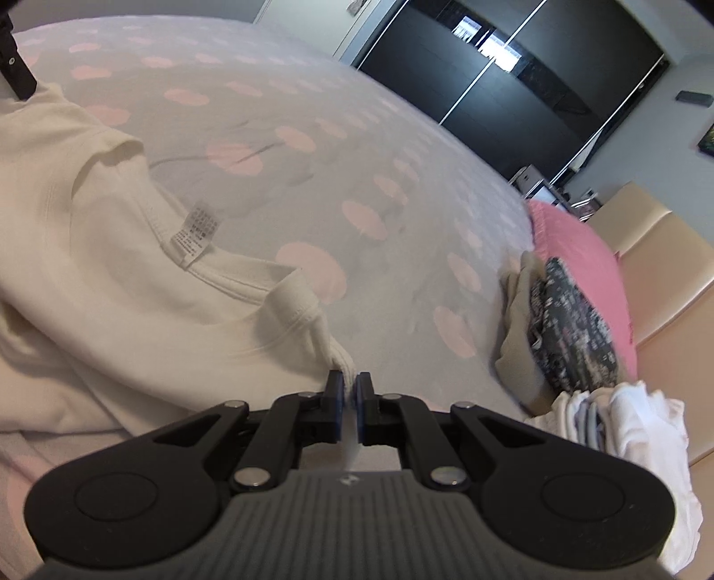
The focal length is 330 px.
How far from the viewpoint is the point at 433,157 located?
0.87 m

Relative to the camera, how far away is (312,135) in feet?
1.69

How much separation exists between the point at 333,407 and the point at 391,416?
0.02 m

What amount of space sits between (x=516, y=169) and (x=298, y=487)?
8.720 ft

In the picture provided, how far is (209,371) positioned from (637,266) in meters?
1.43

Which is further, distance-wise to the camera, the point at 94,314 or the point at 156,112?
the point at 156,112

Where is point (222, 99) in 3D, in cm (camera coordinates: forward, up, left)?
(43.5, 31.8, 20.6)

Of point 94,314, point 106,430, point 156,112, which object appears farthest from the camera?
point 156,112

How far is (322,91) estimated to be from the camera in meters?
0.74

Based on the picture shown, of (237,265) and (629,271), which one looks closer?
(237,265)

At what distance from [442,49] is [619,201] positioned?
1.59 m

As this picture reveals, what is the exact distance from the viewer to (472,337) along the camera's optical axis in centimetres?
39.8

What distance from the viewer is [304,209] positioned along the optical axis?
36.9 cm

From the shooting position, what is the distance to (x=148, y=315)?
0.13 metres

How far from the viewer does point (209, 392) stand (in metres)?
0.13

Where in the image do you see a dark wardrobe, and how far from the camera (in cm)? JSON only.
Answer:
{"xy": [513, 80], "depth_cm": 180.7}

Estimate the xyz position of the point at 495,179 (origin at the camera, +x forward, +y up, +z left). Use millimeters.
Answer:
(1268, 509, -605)

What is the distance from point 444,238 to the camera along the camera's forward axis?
53.7 centimetres
